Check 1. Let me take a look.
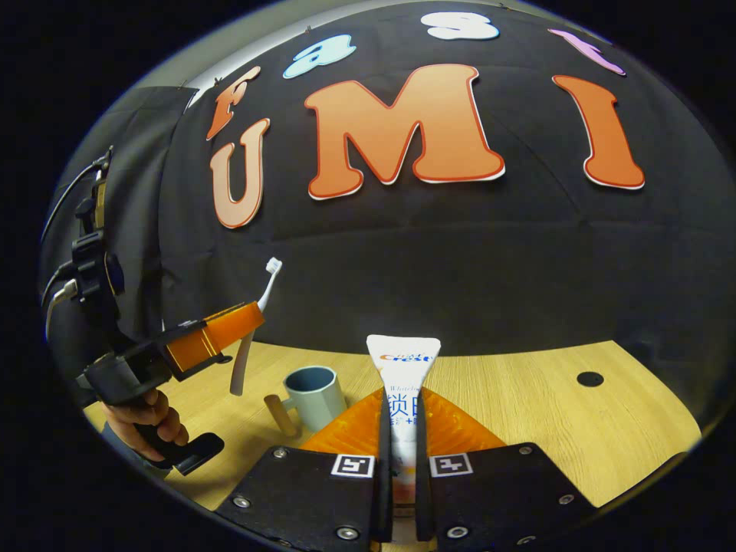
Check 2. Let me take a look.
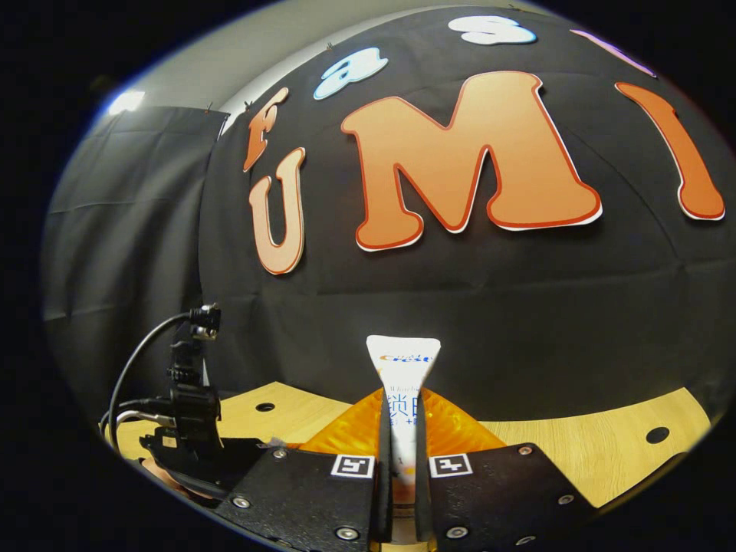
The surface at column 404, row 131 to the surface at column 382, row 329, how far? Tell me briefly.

~0.355 meters

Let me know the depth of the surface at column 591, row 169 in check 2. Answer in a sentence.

It's roughly 0.165 meters from the lens.

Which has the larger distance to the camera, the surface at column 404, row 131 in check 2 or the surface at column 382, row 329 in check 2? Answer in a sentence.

The surface at column 382, row 329 in check 2 is further away.

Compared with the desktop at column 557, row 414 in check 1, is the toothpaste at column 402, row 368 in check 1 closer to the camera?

Yes.

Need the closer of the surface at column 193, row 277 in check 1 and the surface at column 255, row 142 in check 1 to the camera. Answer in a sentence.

Pretty sure it's the surface at column 255, row 142 in check 1.

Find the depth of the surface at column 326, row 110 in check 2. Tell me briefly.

Approximately 0.423 meters.

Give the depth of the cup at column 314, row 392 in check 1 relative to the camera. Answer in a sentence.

Its depth is about 0.254 meters.

